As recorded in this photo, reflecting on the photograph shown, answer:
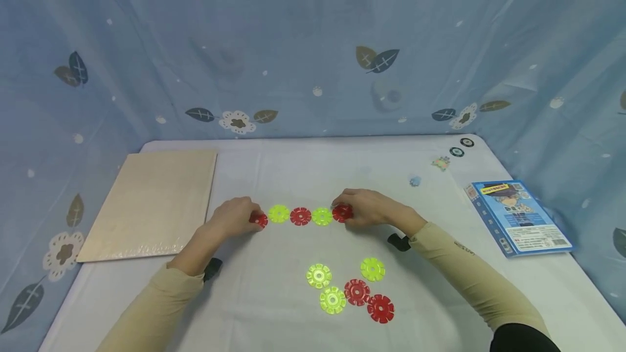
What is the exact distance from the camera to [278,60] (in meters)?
0.454

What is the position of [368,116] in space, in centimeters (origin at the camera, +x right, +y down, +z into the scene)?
(14.7, -17.1, 58.9)

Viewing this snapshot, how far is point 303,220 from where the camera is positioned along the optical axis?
0.515 m

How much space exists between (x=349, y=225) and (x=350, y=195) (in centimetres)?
7.8

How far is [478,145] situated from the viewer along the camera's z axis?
674 millimetres

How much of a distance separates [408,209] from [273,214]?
0.934ft

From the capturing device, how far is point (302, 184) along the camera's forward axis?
568 millimetres

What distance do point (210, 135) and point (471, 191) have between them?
2.308 ft

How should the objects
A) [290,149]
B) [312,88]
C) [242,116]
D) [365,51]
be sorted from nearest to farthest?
[365,51], [312,88], [242,116], [290,149]

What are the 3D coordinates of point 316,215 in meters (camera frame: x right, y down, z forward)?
(0.009, 0.100, 0.521)

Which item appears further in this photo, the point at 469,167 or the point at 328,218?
the point at 469,167

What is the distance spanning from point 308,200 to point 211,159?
0.283 metres

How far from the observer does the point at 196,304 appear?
16.06 inches

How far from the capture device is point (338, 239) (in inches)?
19.28

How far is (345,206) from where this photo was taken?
1.732 ft

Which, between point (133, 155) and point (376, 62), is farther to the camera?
point (133, 155)

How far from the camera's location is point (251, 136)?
0.649 metres

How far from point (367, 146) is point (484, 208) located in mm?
326

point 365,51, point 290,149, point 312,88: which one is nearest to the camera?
point 365,51

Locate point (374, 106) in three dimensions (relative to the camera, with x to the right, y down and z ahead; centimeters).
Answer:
(15.2, -18.8, 55.6)

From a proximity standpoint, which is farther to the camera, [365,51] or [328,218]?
[328,218]

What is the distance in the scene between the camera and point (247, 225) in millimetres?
431

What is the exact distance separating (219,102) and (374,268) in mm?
537
